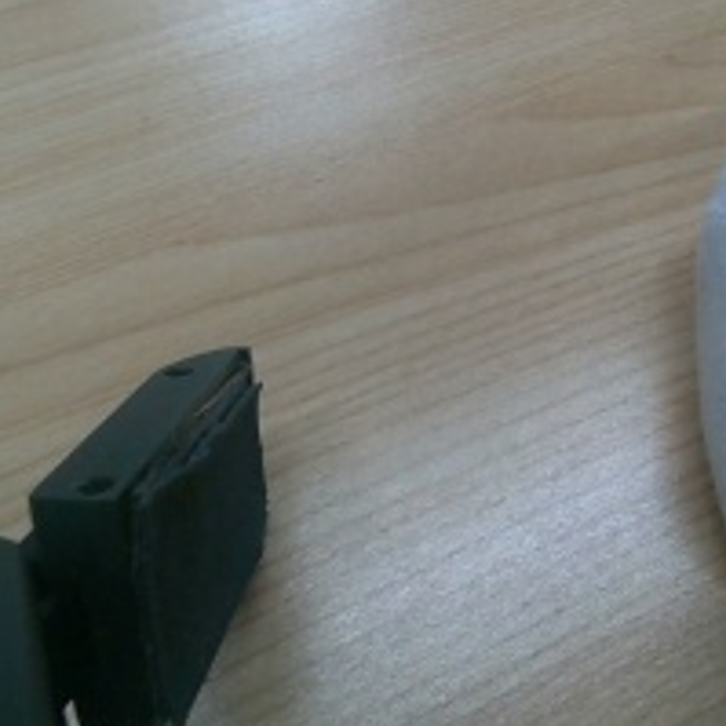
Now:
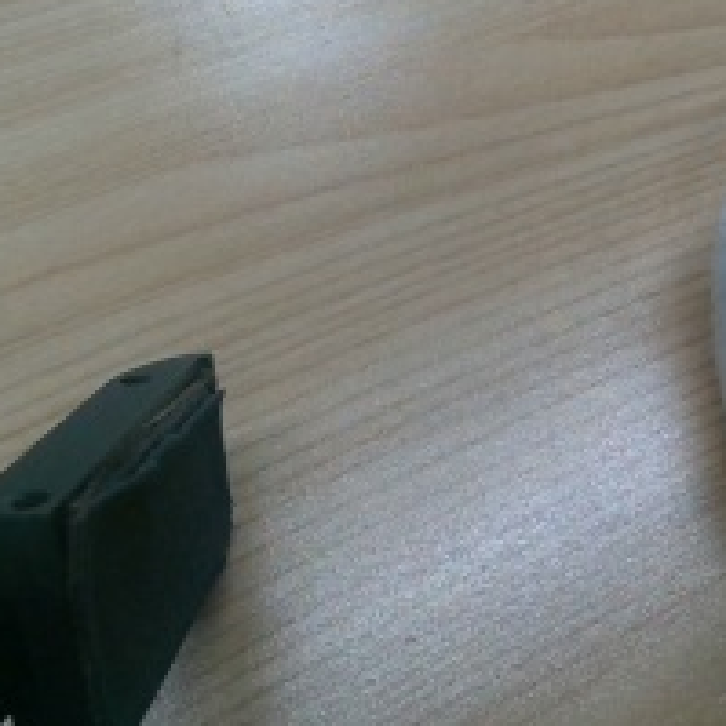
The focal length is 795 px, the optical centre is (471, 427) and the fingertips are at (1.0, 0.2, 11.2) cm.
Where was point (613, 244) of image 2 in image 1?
[589, 341]
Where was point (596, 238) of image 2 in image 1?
[571, 333]
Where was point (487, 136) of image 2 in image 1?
[463, 225]
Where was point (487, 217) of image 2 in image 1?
[461, 312]
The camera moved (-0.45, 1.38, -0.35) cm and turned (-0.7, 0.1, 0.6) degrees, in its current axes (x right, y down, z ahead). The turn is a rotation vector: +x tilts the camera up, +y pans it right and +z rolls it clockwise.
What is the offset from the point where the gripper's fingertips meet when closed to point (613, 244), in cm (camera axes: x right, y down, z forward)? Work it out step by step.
In image 1: (589, 341)
Lens distortion: small
With the camera's turn undone = (589, 341) rotated by (0.7, -0.1, -0.6) degrees = (587, 330)
Shift in y = 330 - 244 = 86 px
Pixels from centre = 330 - 427 = -97 px
Depth = (focal length * move down - pixels from centre * move ahead) / shift = (795 * 1.38 - (-97) * (-0.35)) / 86 = (1097.1 - 33.95) / 86 = 1063.15 / 86 = 12.4 cm
Right of the camera = (x - centre x) * depth / focal length = (613 - 471) * 12.4 / 795 = 2.2 cm
Down from the camera = (y - centre y) * depth / focal length = (244 - 427) * 12.4 / 795 = -2.9 cm
From the fingertips = (right, down, depth) - fingertips = (2.2, -2.9, 12.4) - (1.0, 0.2, 11.2) = (1.2, -3.1, 1.2) cm
Between the fingers? no
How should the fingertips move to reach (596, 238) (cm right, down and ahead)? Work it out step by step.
In image 1: (571, 333)
Lens distortion: small
With the camera's turn undone = (571, 333) rotated by (0.7, -0.1, -0.6) degrees = (569, 322)
Shift in y = 322 - 238 = 84 px
Pixels from centre = 322 - 427 = -105 px
Depth = (focal length * move down - pixels from centre * move ahead) / shift = (795 * 1.38 - (-105) * (-0.35)) / 84 = (1097.1 - 36.75) / 84 = 1060.35 / 84 = 12.6 cm
Right of the camera = (x - centre x) * depth / focal length = (596 - 471) * 12.6 / 795 = 2.0 cm
Down from the camera = (y - centre y) * depth / focal length = (238 - 427) * 12.6 / 795 = -3.0 cm
From the fingertips = (right, down, depth) - fingertips = (2.0, -3.0, 12.6) - (1.0, 0.2, 11.2) = (1.0, -3.2, 1.4) cm
Between the fingers? no
